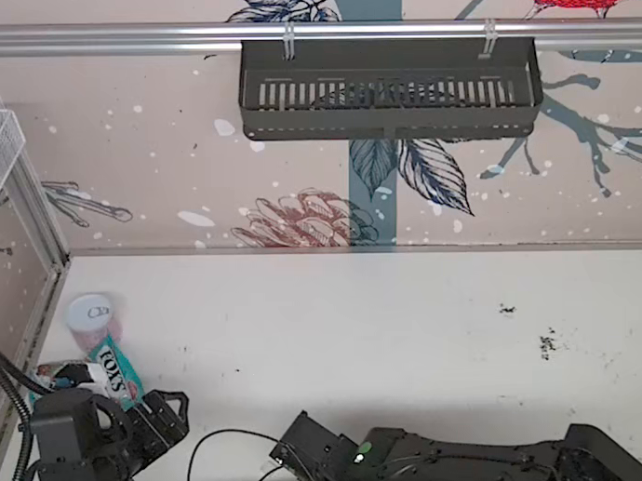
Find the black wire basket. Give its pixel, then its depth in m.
(363, 87), 1.081 m
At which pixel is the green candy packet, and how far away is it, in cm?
(130, 376), 103.6 cm
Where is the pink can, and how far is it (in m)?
(92, 319), 1.075 m
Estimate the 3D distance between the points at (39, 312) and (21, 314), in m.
0.031
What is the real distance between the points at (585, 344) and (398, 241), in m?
0.381
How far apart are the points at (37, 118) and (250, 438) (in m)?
0.678
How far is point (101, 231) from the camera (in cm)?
124.4
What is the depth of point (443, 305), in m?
1.157
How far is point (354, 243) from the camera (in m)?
1.269
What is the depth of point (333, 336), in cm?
110.2
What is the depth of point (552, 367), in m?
1.076
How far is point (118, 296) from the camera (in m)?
1.163
